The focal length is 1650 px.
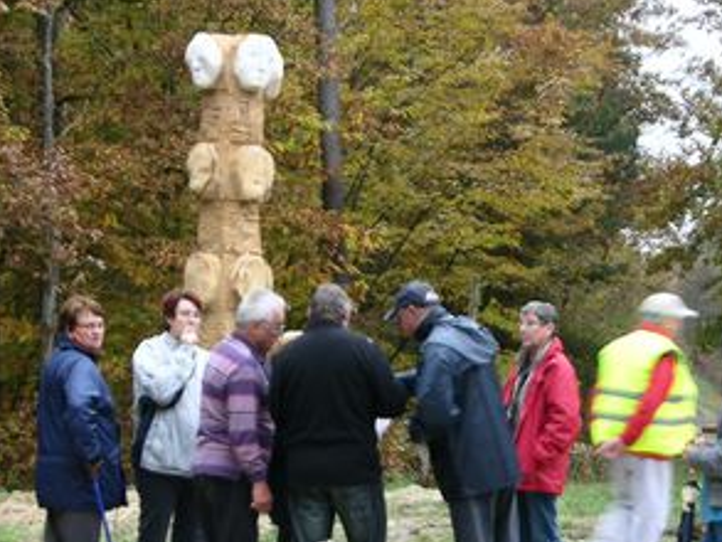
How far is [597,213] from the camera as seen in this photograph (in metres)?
30.1

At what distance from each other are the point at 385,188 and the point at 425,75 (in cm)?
177

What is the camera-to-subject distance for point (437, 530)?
45.1 ft

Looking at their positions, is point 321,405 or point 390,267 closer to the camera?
point 321,405

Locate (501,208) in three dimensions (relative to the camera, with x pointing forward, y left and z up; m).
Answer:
(24.00, -2.04, 0.91)

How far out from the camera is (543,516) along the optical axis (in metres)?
8.85

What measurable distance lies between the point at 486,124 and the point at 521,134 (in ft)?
4.32

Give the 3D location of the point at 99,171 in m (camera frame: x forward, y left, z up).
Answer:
(20.57, 3.26, 1.24)

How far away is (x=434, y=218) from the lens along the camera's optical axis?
24448 mm

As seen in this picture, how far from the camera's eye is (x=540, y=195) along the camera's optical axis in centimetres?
2415

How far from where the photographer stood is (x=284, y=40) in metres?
22.0

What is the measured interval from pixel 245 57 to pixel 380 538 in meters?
8.85

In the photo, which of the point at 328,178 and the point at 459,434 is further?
the point at 328,178

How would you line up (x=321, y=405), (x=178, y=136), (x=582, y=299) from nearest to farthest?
(x=321, y=405), (x=178, y=136), (x=582, y=299)

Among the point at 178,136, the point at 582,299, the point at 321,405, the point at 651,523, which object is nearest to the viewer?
the point at 321,405

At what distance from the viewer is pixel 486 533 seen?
25.7ft

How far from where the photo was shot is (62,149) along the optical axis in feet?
65.7

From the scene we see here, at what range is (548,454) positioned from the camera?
881cm

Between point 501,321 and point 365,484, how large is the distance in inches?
667

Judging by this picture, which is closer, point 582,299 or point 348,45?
point 348,45

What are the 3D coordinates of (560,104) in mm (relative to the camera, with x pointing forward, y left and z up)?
(24913, -3009, 2505)

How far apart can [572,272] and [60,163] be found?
534 inches

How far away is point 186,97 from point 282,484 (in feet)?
48.7
